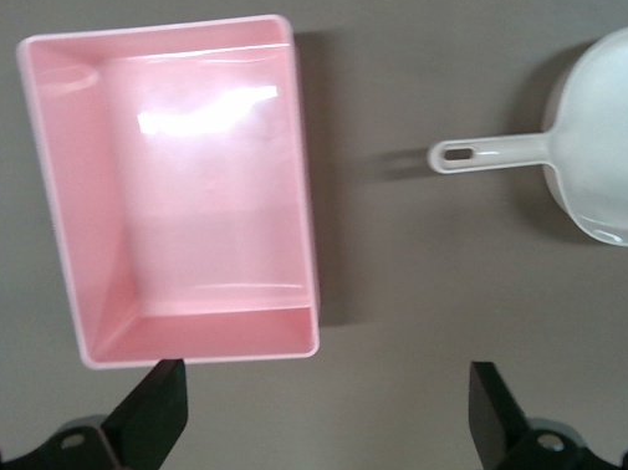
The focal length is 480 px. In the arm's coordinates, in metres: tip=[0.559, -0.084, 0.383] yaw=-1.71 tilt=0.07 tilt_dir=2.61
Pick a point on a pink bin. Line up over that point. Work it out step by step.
Pink bin: at (168, 127)
Going straight down, the gripper lands at: (359, 209)
Error right in the image ≈ -0.210 m
Error up in the image ≈ 0.097 m
Image right, in the arm's axes = (cos(yaw), sin(yaw)) = (cos(-1.71), sin(-1.71)) = (-0.139, -0.990)
Image up, in the arm's axes = (-sin(yaw), cos(yaw)) = (0.990, -0.139)
Move = error right * image right + error up * image up = -0.210 * (-0.139, -0.990) + 0.097 * (0.990, -0.139) = (0.125, 0.194) m
Target = tip + move = (0.559, -0.084) + (0.125, 0.194) = (0.684, 0.110) m
Distance to move = sqrt(0.125^2 + 0.194^2) = 0.231 m
Lined up before the move (within 0.02 m)? 0.231 >= 0.02, so no
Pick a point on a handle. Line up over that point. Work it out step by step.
Handle: at (521, 149)
Going straight down, the gripper lands at: (359, 209)
Error right in the image ≈ 0.173 m
Error up in the image ≈ 0.065 m
Image right, in the arm's axes = (cos(yaw), sin(yaw)) = (cos(-1.71), sin(-1.71)) = (-0.139, -0.990)
Image up, in the arm's axes = (-sin(yaw), cos(yaw)) = (0.990, -0.139)
Move = error right * image right + error up * image up = 0.173 * (-0.139, -0.990) + 0.065 * (0.990, -0.139) = (0.040, -0.180) m
Target = tip + move = (0.559, -0.084) + (0.040, -0.180) = (0.599, -0.264) m
Distance to move = sqrt(0.040^2 + (-0.180)^2) = 0.184 m
Lined up before the move (within 0.02 m)? 0.184 >= 0.02, so no
